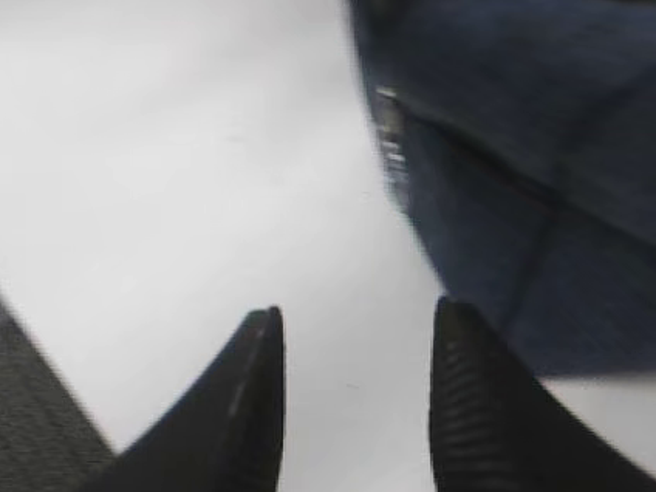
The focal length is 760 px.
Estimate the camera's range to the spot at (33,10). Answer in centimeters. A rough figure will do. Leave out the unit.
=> 42
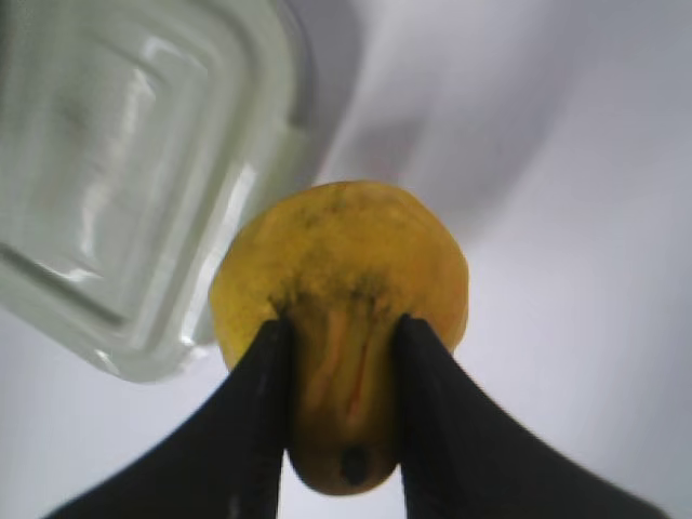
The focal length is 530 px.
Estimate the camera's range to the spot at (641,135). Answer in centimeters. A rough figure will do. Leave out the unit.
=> 18
